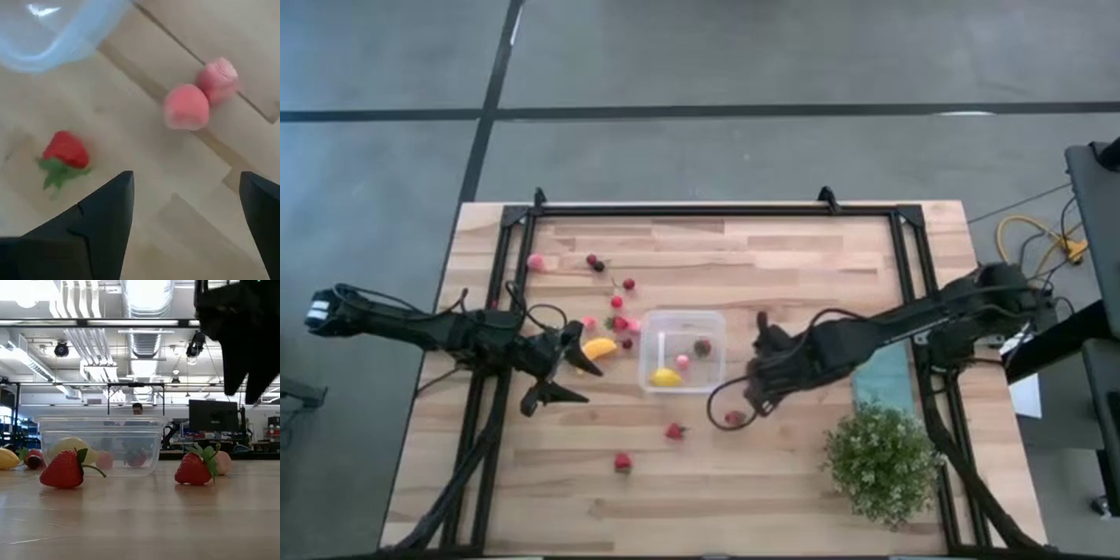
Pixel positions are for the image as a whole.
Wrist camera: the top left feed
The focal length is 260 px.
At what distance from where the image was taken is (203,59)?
7.43 inches

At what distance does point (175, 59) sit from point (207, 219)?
0.414 feet

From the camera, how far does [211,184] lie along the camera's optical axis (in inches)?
7.63

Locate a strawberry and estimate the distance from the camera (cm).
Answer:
[64,151], 19.2 cm

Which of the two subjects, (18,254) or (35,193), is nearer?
(18,254)

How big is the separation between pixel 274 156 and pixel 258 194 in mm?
113

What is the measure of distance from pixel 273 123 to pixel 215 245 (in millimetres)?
105

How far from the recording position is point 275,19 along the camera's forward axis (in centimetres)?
17.6

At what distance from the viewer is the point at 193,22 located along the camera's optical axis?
0.618 ft

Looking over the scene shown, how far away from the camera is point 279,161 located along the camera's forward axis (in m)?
0.182

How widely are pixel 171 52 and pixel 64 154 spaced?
0.109m

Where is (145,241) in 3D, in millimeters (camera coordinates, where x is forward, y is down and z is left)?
(209, 83, -5)

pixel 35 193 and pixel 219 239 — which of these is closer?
pixel 219 239

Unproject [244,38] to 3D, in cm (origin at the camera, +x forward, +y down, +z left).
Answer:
(18.1, -7.6, -7.7)

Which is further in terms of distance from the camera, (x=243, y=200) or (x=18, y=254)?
(x=243, y=200)

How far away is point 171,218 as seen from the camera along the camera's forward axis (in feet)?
0.665

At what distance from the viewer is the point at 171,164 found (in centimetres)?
20.0

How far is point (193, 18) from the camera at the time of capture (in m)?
0.188
